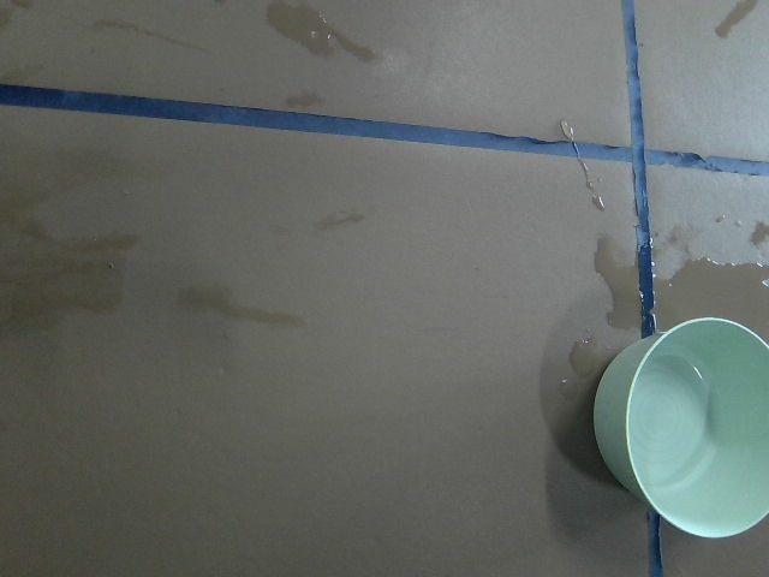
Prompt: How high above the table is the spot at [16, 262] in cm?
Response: About 0 centimetres.

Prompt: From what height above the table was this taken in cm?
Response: About 30 centimetres.

